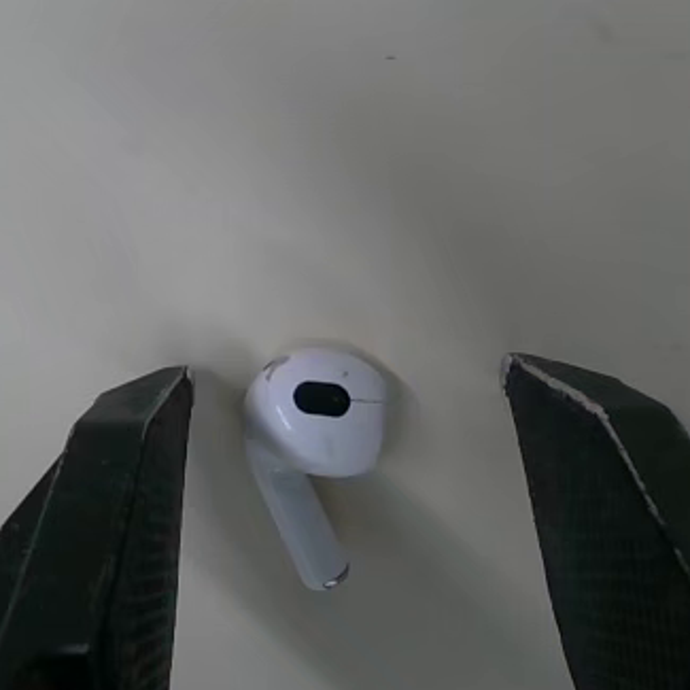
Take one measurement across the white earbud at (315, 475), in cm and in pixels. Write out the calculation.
True span ≈ 3.1 cm
Opposite edges: (315, 349), (315, 589)
Apparent span = 589 − 349 = 240 px
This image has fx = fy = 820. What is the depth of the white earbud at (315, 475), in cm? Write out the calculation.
Distance = focal length × true span / apparent span = 820 × 3.1 / 240 = 10.6 cm
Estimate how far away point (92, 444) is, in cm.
7.9
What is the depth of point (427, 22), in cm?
9.5
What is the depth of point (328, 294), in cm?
10.1
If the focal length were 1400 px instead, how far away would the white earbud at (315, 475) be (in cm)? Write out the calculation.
Distance = focal length × true span / apparent span = 1400 × 3.1 / 240 = 18.1 cm
